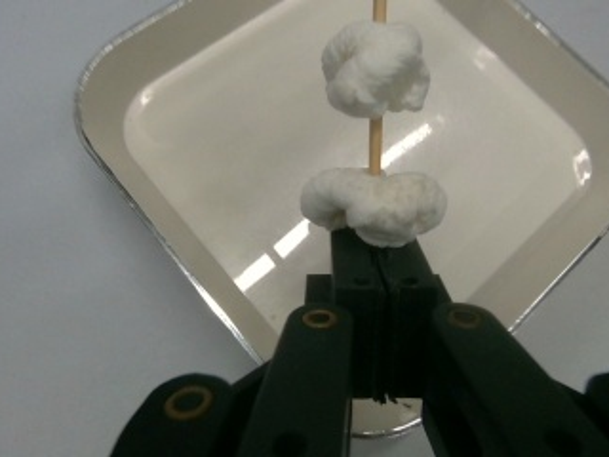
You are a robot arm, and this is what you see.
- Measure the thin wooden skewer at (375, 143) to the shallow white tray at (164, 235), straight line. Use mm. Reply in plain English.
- I get 65 mm.
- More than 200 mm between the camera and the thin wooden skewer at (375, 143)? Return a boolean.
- false
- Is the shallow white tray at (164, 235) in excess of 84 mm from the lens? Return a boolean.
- true
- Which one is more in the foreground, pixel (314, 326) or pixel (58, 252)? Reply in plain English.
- Should be pixel (314, 326).
